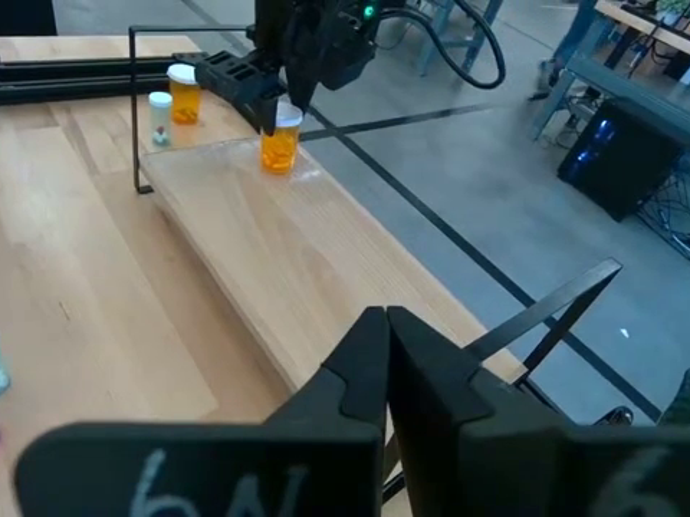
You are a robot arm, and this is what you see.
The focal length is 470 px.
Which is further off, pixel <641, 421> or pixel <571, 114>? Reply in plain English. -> Between pixel <641, 421> and pixel <571, 114>, the more distant from the lens is pixel <571, 114>.
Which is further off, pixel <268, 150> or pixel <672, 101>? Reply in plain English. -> Between pixel <268, 150> and pixel <672, 101>, the more distant from the lens is pixel <672, 101>.
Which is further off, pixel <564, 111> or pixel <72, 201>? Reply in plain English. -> Between pixel <564, 111> and pixel <72, 201>, the more distant from the lens is pixel <564, 111>.
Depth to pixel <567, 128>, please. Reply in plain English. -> From the lens, pixel <567, 128> is about 10.4 feet away.
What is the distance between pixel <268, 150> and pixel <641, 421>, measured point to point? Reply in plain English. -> The distance of pixel <268, 150> from pixel <641, 421> is about 5.6 feet.
